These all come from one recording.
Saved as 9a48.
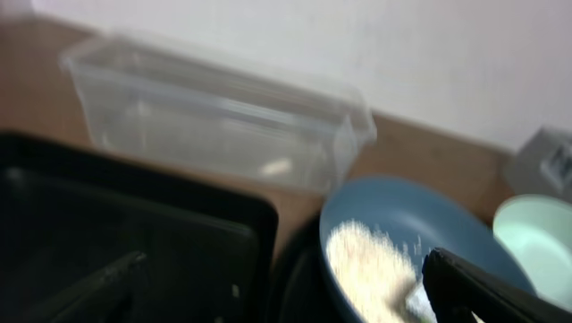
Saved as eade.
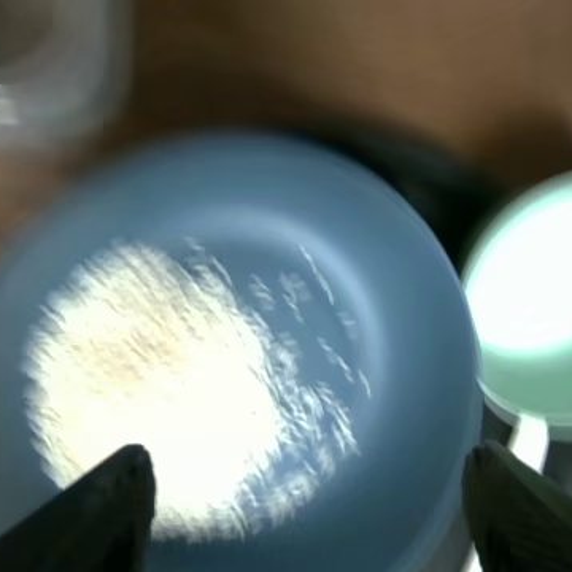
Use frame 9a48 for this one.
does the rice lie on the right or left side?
right
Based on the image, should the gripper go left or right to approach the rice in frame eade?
left
